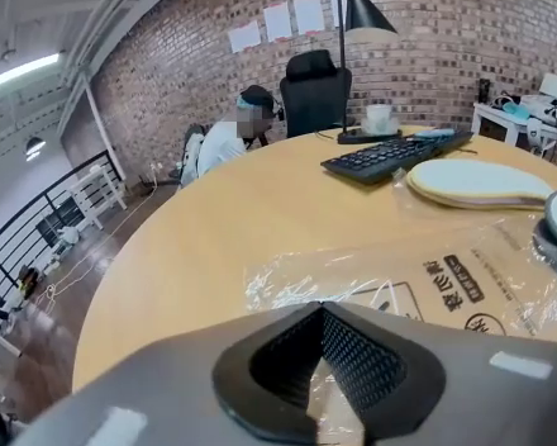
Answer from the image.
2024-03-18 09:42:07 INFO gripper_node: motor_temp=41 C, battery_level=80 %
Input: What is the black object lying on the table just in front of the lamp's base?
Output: A keyboard
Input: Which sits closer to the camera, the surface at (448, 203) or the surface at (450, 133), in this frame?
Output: The surface at (448, 203) is in front.
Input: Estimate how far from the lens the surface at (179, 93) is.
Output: About 77.1 inches.
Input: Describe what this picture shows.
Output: A gripper's view of a round wooden table holding a lamp, a keyboard, a white cup, a flat slipper-like item and a clear plastic bag with printed writing, with a person in a cap sitting behind it.
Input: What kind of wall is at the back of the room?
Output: A brick wall
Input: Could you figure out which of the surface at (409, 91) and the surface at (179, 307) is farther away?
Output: Looks like the surface at (409, 91).
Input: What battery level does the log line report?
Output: 80 %
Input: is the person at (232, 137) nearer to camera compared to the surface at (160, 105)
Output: Yes
